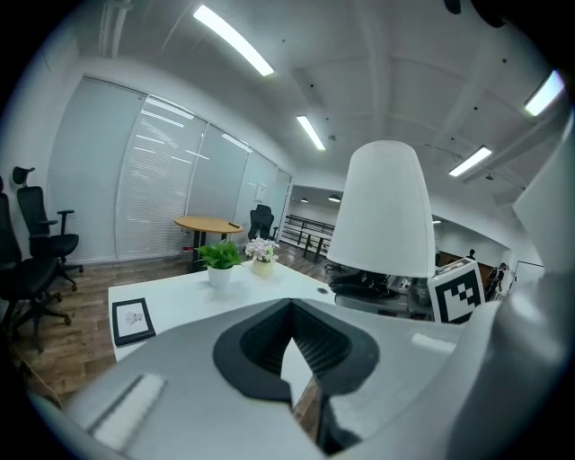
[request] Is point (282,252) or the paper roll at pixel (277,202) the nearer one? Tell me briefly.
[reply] I can't see the paper roll here.
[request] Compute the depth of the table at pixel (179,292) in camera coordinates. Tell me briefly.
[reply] The depth of the table at pixel (179,292) is 0.38 m.
